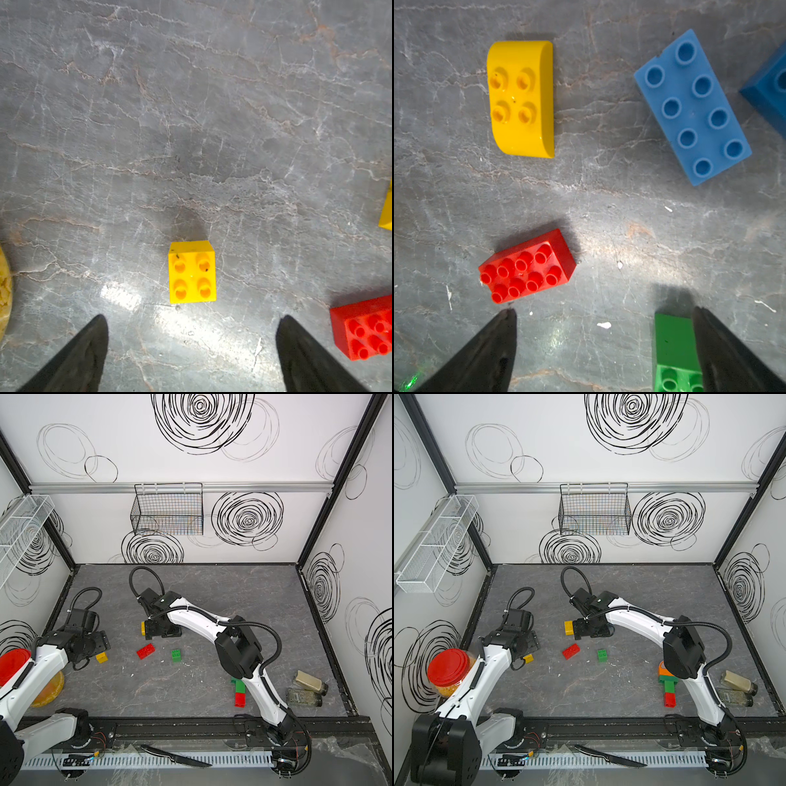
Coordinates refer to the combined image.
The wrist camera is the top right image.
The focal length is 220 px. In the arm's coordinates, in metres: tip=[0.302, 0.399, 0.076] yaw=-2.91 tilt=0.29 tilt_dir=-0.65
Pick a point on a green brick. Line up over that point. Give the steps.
Green brick: pixel (675, 352)
Spot straight below the gripper: (623, 249)
Gap right in the image ≈ 0.037 m
Gap up in the image ≈ -0.050 m
Image right, in the arm's axes = (cos(yaw), sin(yaw)) = (cos(-2.91), sin(-2.91)) = (-0.973, -0.230)
Image up, in the arm's axes = (-sin(yaw), cos(yaw)) = (0.230, -0.973)
Move = gap right * image right + gap up * image up = 0.037 * (-0.973, -0.230) + (-0.050) * (0.230, -0.973) = (-0.048, 0.040) m
Target = tip + move = (0.302, 0.399) + (-0.048, 0.040) = (0.254, 0.439) m
Length of the move = sqrt((-0.048)^2 + 0.040^2) = 0.062 m
Lined up to begin with (within 0.02 m)? 0.062 >= 0.02, so no
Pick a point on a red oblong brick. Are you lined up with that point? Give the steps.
Red oblong brick: pixel (527, 268)
Spot straight below the gripper: (623, 249)
Gap right in the image ≈ -0.062 m
Gap up in the image ≈ -0.008 m
Image right, in the arm's axes = (cos(yaw), sin(yaw)) = (cos(-2.91), sin(-2.91)) = (-0.973, -0.230)
Image up, in the arm's axes = (-sin(yaw), cos(yaw)) = (0.230, -0.973)
Move = gap right * image right + gap up * image up = -0.062 * (-0.973, -0.230) + (-0.008) * (0.230, -0.973) = (0.058, 0.022) m
Target = tip + move = (0.302, 0.399) + (0.058, 0.022) = (0.360, 0.421) m
Length of the move = sqrt(0.058^2 + 0.022^2) = 0.062 m
Lined up (within 0.02 m)? 0.062 >= 0.02, so no
